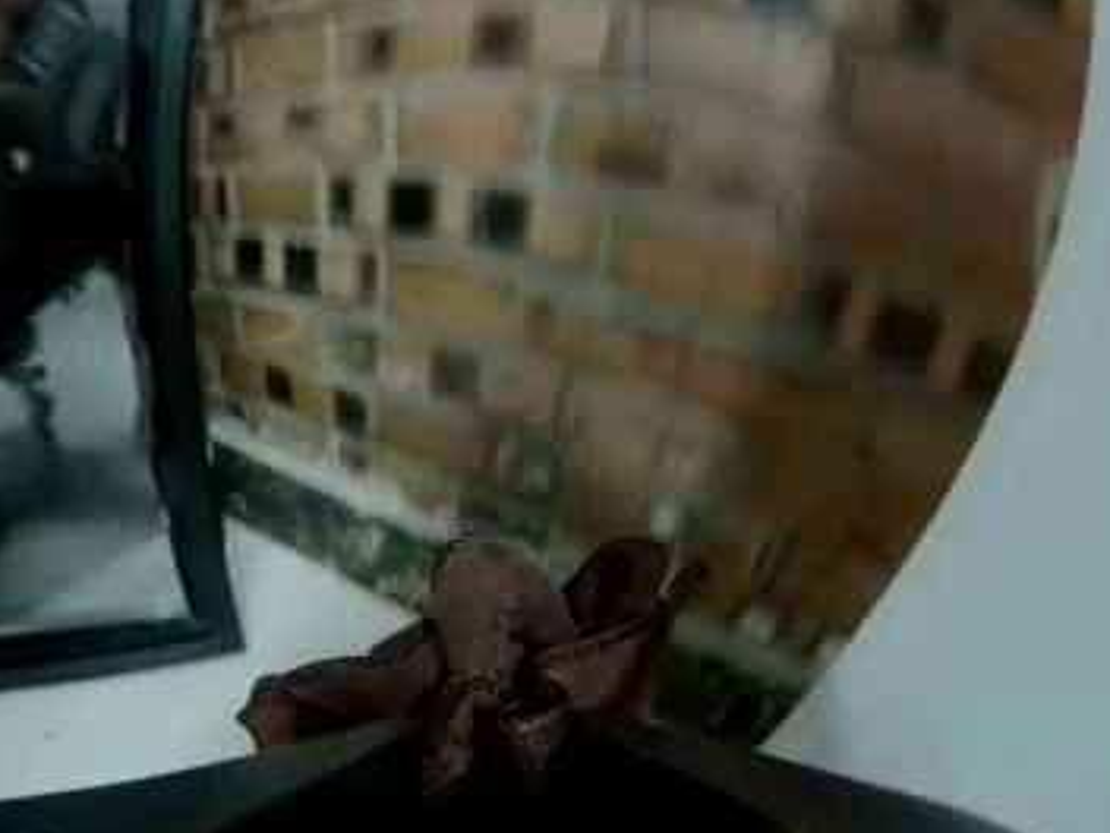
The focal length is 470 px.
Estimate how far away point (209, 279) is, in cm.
44.1
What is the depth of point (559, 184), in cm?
27.9
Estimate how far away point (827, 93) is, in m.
0.192
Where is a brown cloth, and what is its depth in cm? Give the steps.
Pixel: (509, 651)
Edges: (433, 590), (548, 756)
Apparent size = √((548 - 433)² + (756 - 590)²) = 202 px
True size ≈ 4.2 cm
Depth = focal length × true size / apparent size = 470 × 4.2 / 202 = 9.8 cm
